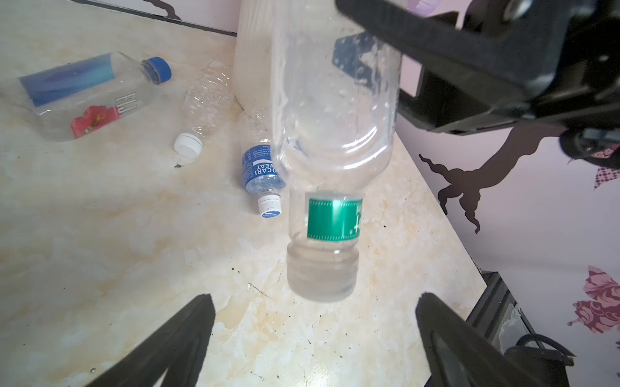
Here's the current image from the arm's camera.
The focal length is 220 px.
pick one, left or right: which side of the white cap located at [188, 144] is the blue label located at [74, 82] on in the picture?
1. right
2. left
2
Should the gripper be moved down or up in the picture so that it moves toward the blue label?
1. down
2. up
2
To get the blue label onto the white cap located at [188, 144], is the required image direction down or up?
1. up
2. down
2
